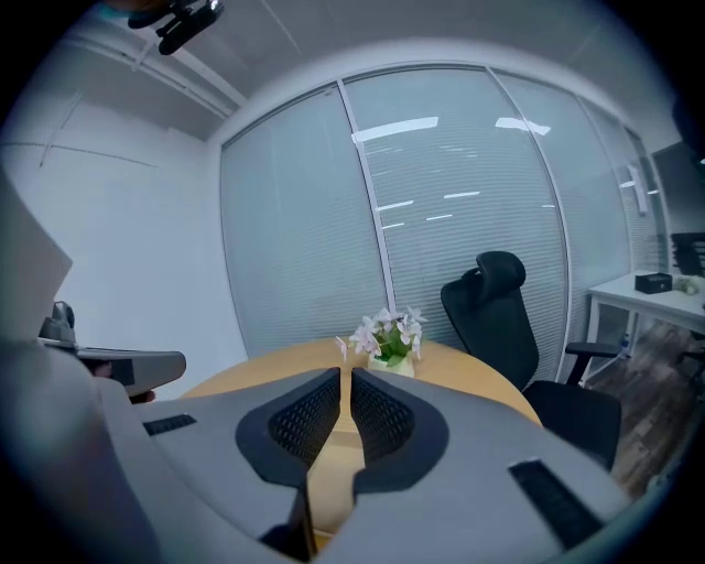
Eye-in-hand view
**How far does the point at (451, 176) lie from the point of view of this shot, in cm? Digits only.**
65.2

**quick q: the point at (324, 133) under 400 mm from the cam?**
No.

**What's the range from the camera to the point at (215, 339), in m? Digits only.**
0.879

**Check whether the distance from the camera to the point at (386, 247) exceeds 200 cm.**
No.

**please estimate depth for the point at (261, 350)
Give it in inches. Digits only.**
40.3

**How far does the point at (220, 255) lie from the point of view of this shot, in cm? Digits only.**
99.6

